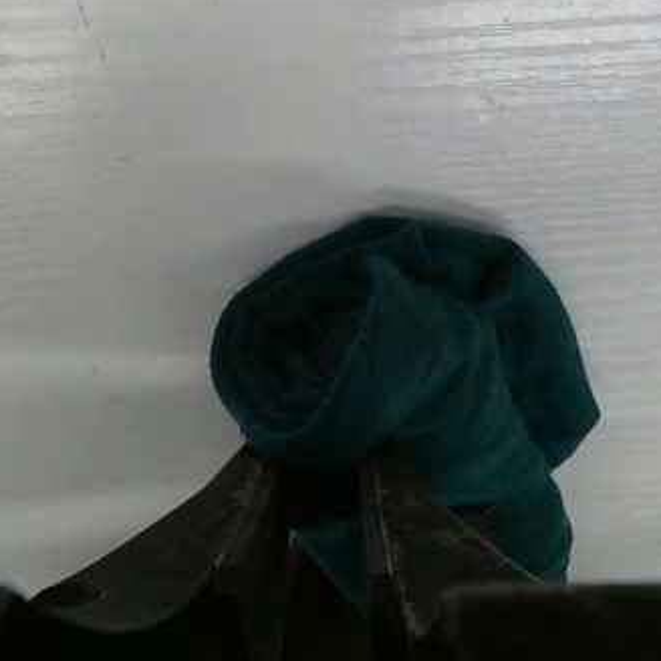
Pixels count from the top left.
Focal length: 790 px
[request] left or right for the dark teal fabric sock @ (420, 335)
[reply] From what I can see, right.
[request] How far does the hand need to go straight ahead to be even with the dark teal fabric sock in centimeters?
[reply] It's 1.0cm.
